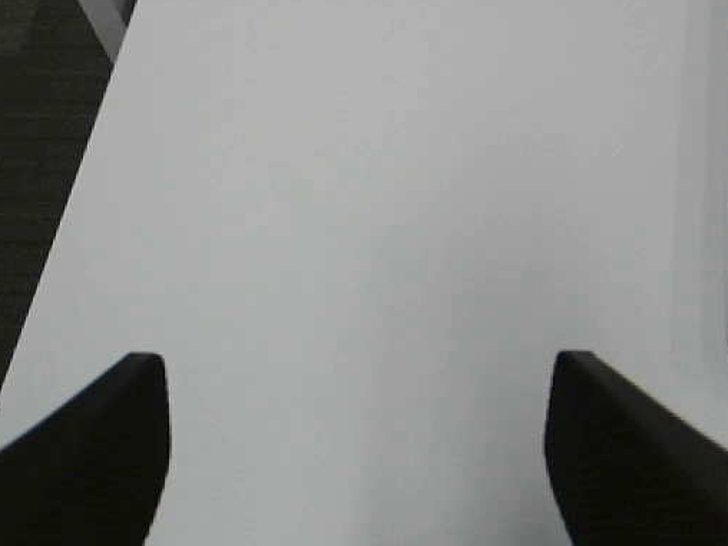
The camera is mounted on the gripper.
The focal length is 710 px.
what is distance of pixel 178,416 to the camera
(Unit: meters) Reply in plain English.
Answer: Relative to the camera, pixel 178,416 sits at a depth of 0.403 metres.
How far is pixel 75,198 away from pixel 579,162? (Unit: meters) Reply in plain English.
Answer: A string stretched from pixel 75,198 to pixel 579,162 would measure 0.329 metres.
I want to know how far pixel 705,528 is from the camera. (Unit: meters) Reply in plain English.
Answer: Relative to the camera, pixel 705,528 sits at a depth of 0.076 metres.
Distance from pixel 126,185 to pixel 705,528? (Unit: meters) Reply in plain English.
Answer: The segment joining pixel 705,528 and pixel 126,185 has a length of 0.444 metres.
distance from camera to pixel 19,13? (Unit: meters) Reply in plain English.
Answer: The camera's distance to pixel 19,13 comes out to 1.411 metres.
